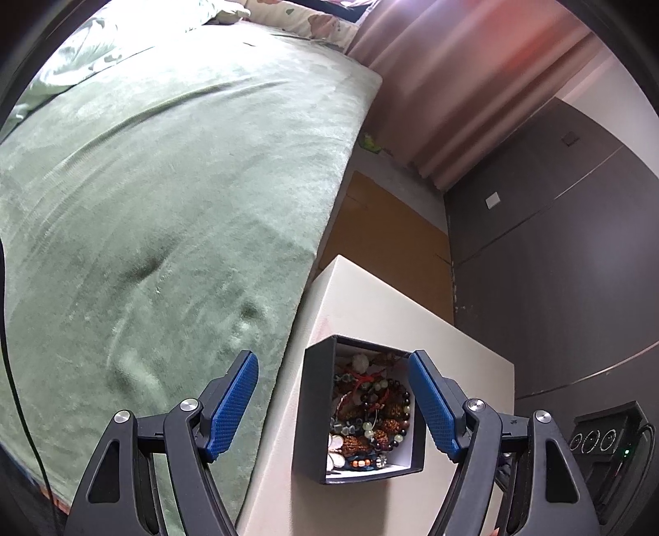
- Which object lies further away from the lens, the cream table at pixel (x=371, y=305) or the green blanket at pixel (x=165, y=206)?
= cream table
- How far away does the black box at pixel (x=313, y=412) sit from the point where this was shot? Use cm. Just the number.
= 18
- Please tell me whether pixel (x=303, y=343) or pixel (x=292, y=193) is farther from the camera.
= pixel (x=292, y=193)
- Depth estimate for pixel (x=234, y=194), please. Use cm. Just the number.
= 27
